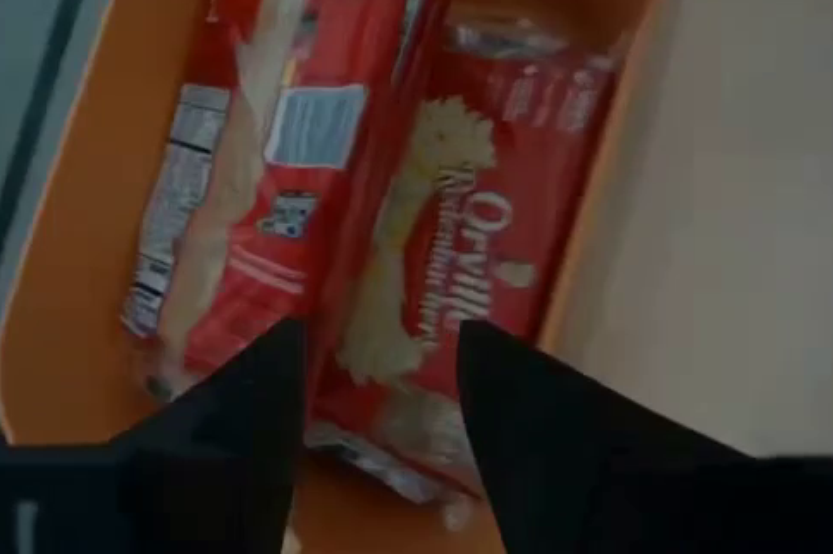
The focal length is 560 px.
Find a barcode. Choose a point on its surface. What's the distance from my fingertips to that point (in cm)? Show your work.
Where the fingertips would meet: pixel (390, 346), depth: about 11.0 cm
Barcode: pixel (319, 112), depth: about 19.1 cm
Ahead = object depth - fingertip depth = 19.1 - 11.0 = 8.1 cm
Right of the fingertips: about -1.7 cm
Down from the fingertips: about -6.6 cm
Straight-line distance = sqrt(ahead^2 + right^2 + down^2) = sqrt(8.1^2 + (-1.7)^2 + (-6.6)^2) = 10.6 cm
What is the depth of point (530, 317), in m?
0.199
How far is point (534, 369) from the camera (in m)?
0.081
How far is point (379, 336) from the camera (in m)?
0.219
